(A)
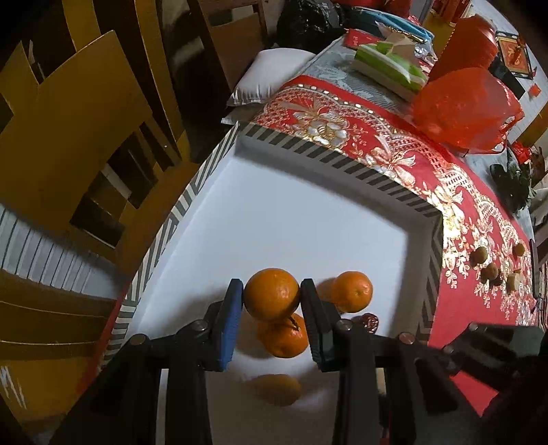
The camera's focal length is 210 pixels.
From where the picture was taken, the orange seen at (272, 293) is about 10.5 centimetres away.
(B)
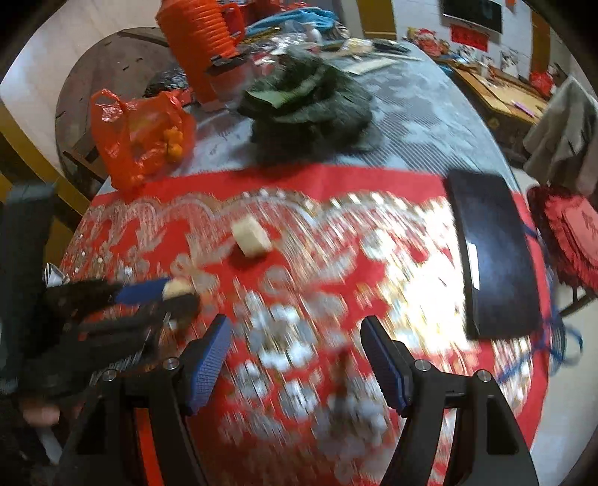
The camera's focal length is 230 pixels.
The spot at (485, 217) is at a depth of 14.2 centimetres.
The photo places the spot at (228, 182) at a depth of 24.8 centimetres.
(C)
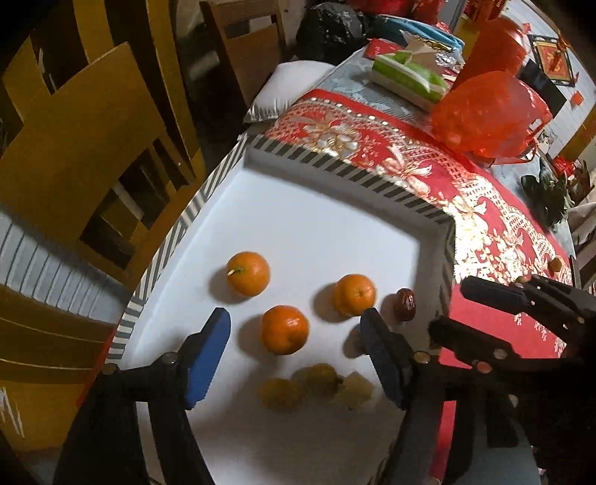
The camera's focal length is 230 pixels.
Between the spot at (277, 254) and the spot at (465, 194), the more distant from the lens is the spot at (465, 194).
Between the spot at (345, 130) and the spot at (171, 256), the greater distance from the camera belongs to the spot at (345, 130).
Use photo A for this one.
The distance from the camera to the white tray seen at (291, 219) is 18.1 centimetres.
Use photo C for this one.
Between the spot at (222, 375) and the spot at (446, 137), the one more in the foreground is the spot at (222, 375).
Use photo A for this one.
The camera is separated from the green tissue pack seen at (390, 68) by 26.5 centimetres.
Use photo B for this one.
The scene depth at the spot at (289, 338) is 15.3 centimetres.
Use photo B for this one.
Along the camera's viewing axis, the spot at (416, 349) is 12.7 centimetres out.
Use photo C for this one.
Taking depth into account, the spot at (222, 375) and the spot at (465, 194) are 35.4 centimetres apart.
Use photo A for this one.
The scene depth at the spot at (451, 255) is 18.5 centimetres.
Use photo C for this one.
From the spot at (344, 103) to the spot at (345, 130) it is 7.7 centimetres.
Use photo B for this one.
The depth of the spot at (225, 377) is 14.9 centimetres.
